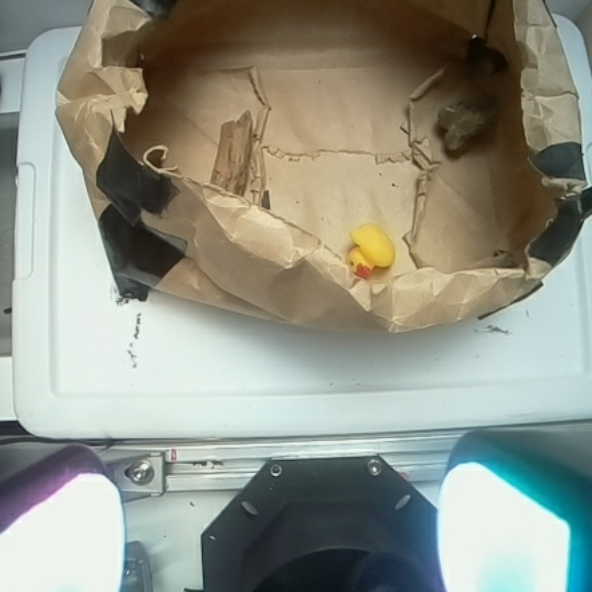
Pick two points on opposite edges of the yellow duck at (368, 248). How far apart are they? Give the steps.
Actual size ≈ 2.9 cm
Endpoints: (358, 228), (377, 266)
Apparent size = √((377 - 358)² + (266 - 228)²) = 42 px
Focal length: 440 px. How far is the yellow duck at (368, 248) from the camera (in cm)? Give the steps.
Depth = focal length · actual size / apparent size = 440 · 2.9 / 42 = 30.4 cm
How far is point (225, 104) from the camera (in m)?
0.310
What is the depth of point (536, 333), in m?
0.291
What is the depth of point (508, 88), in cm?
27.1
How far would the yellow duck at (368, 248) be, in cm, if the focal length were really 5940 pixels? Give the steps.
Depth = focal length · actual size / apparent size = 5940 · 2.9 / 42 = 410.1 cm
